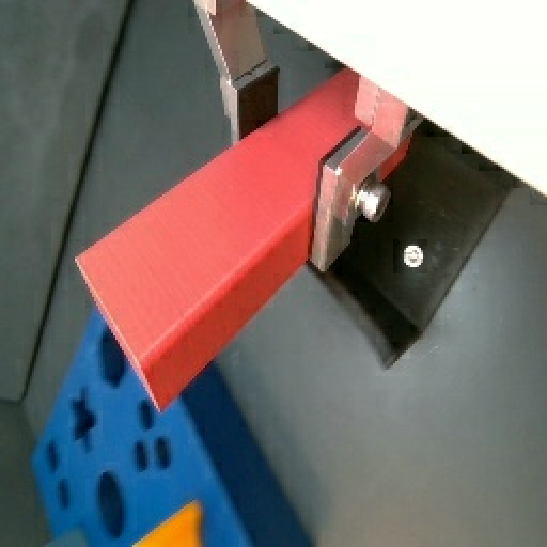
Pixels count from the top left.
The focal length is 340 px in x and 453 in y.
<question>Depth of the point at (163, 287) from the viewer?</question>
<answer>0.105 metres</answer>
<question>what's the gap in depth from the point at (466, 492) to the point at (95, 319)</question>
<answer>0.113 metres</answer>
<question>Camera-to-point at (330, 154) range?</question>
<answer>0.115 metres</answer>
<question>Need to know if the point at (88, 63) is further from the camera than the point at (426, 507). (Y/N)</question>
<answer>Y</answer>
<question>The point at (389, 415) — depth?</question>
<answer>0.208 metres</answer>
